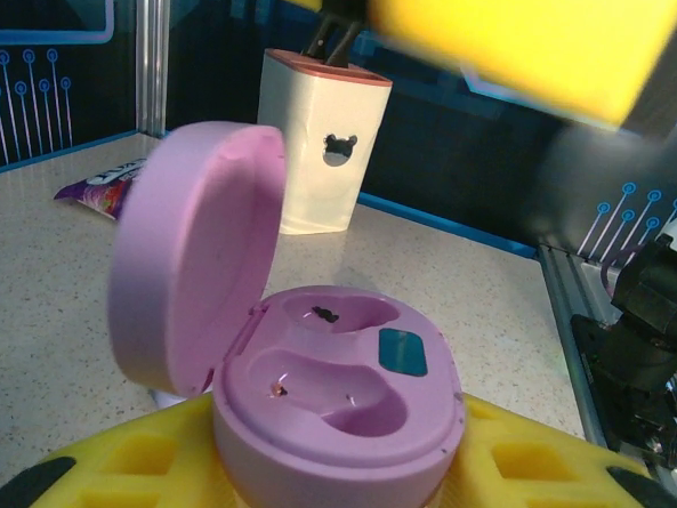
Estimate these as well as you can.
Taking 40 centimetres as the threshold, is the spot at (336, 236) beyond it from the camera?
yes
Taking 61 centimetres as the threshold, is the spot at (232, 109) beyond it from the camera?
yes
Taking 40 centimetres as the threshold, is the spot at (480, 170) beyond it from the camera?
yes
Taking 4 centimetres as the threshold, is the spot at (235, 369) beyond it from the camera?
yes
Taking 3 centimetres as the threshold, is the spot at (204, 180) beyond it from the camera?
yes
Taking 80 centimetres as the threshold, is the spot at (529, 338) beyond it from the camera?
no
